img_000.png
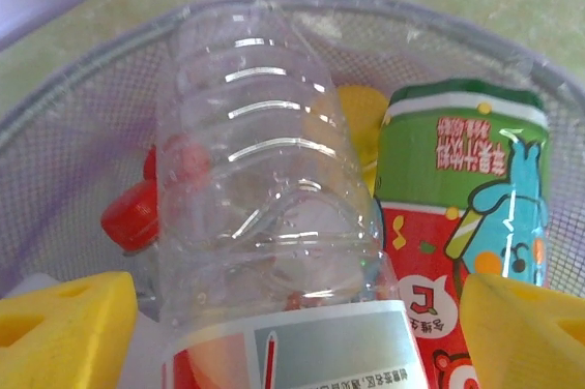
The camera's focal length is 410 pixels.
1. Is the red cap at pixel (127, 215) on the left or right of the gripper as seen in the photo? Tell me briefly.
It's left for the red cap at pixel (127, 215).
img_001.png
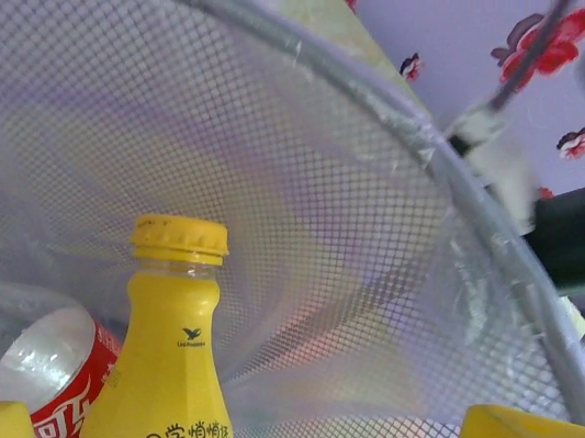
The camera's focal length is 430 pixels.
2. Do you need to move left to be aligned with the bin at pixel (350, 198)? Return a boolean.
false
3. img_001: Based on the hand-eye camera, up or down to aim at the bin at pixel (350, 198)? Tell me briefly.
Up.
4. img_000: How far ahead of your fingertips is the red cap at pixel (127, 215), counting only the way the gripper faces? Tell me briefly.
About 6.1 cm, forward only.
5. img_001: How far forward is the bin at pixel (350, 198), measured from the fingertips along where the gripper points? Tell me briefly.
7.3 cm forward.
